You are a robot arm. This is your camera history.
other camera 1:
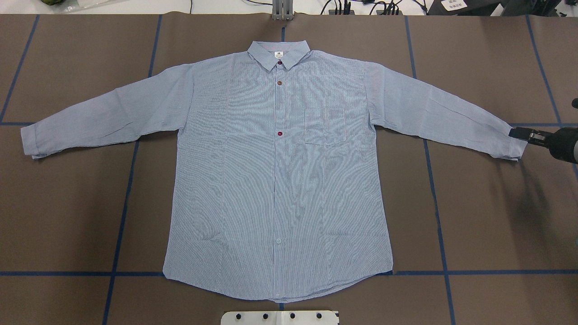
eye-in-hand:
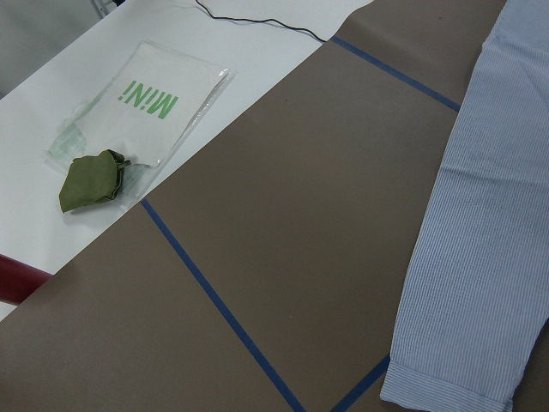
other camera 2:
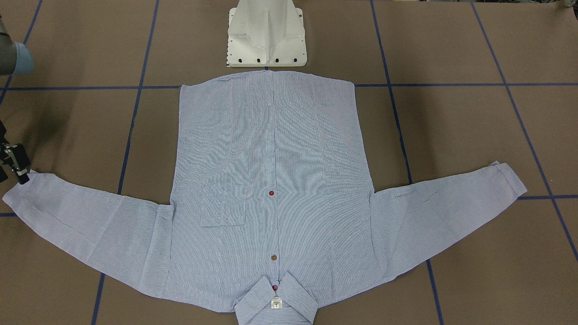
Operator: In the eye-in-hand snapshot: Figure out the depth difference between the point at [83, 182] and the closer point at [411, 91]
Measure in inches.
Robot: By about 7.5 inches.
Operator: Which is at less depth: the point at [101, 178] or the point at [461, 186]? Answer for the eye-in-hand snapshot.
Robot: The point at [461, 186] is nearer the lens.
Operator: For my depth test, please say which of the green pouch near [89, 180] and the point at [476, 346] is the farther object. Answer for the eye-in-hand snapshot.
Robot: The green pouch near [89, 180] is more distant.
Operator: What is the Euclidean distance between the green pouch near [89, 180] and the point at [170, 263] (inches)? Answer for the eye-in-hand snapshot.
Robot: approx 12.4 inches
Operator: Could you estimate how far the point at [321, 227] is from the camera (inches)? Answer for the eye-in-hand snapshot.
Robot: The point at [321, 227] sits about 19.9 inches away.
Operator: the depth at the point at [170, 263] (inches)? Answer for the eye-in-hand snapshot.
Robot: I'd say 21.4 inches.
